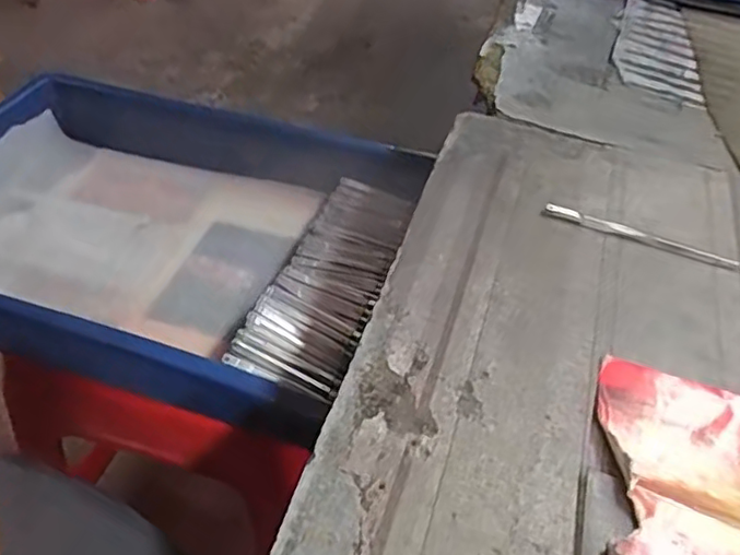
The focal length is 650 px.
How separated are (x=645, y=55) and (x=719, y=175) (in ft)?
0.542

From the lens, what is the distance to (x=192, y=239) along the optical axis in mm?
570

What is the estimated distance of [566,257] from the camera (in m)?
0.354

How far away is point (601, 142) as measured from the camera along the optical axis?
1.400ft

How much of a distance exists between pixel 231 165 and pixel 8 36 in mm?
1714

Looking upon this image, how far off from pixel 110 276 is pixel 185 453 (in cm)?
16.4

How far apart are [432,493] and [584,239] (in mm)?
180

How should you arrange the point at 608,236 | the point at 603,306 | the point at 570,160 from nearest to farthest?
the point at 603,306
the point at 608,236
the point at 570,160

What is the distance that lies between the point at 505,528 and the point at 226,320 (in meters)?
0.330

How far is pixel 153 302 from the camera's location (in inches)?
20.81

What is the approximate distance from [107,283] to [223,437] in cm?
17.4

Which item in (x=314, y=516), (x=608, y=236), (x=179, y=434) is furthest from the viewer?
(x=179, y=434)

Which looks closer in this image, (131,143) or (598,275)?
(598,275)

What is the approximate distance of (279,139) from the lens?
1.967ft

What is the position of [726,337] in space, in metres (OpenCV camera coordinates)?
(0.174, 0.029, 0.322)

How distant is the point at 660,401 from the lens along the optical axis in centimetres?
28.8

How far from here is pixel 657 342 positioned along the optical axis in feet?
1.030

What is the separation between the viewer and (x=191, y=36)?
5.779 feet

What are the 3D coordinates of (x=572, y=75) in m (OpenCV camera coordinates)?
(0.153, -0.153, 0.498)

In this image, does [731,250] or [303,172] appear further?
[303,172]

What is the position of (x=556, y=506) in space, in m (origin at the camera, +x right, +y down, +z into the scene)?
(0.072, 0.088, 0.252)

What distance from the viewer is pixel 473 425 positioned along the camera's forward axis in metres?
0.274

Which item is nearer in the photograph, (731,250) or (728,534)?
(728,534)
